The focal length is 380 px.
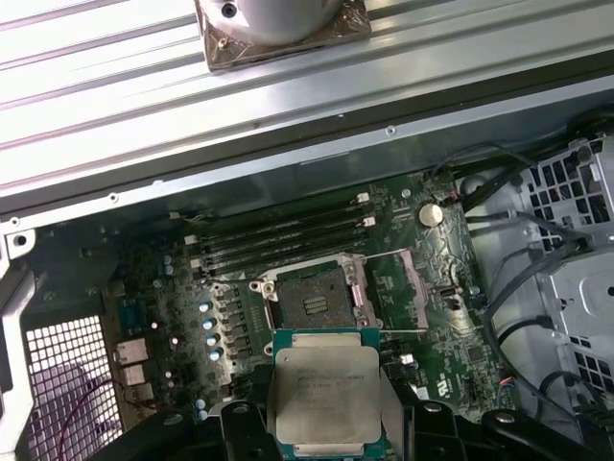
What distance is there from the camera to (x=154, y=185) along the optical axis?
0.603 feet

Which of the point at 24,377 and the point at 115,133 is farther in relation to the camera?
the point at 115,133

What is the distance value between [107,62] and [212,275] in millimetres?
238

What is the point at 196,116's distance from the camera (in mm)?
364

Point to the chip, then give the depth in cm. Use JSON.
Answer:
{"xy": [327, 390], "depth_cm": 15.4}

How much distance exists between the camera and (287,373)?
0.509 ft

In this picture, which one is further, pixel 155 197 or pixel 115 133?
pixel 115 133

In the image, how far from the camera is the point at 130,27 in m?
0.375

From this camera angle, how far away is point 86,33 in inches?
14.74

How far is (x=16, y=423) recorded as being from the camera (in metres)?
0.187

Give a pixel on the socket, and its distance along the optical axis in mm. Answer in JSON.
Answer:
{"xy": [312, 296], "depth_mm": 322}

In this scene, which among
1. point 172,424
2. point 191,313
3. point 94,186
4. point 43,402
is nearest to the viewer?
point 172,424

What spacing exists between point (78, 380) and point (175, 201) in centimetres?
13.5

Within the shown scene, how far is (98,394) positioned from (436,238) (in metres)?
0.288

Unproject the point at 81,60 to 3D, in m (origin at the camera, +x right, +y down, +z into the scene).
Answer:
(-0.220, -0.171, 0.371)

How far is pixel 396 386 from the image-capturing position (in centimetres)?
13.2

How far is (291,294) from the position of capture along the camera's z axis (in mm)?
323

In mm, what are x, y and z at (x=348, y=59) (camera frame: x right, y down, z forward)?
(42, -168, 362)

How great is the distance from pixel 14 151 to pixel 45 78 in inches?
3.05
